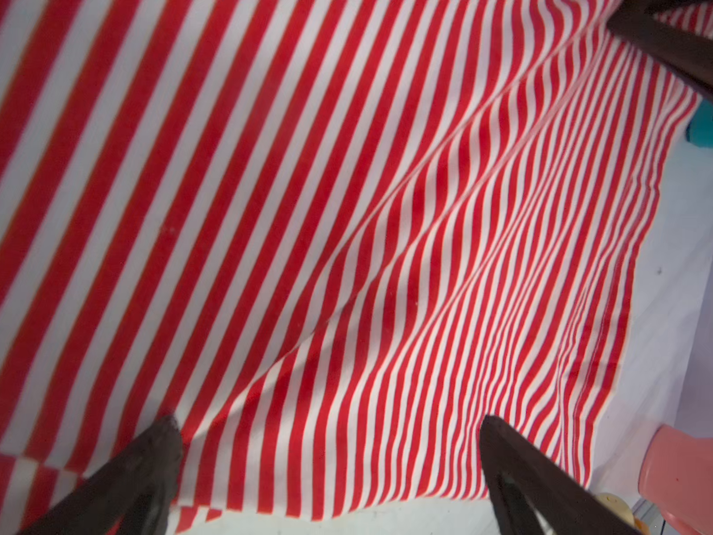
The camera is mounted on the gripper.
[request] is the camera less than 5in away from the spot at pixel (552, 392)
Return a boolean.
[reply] false
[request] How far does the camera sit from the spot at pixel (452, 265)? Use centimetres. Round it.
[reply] Its depth is about 13cm.
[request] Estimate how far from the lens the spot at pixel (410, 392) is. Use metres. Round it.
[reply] Around 0.14m.
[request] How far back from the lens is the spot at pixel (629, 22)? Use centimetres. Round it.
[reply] Somewhere near 16cm.
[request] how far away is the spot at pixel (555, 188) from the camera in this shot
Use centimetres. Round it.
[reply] I'd estimate 16cm.
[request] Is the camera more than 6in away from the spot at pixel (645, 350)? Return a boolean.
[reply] true
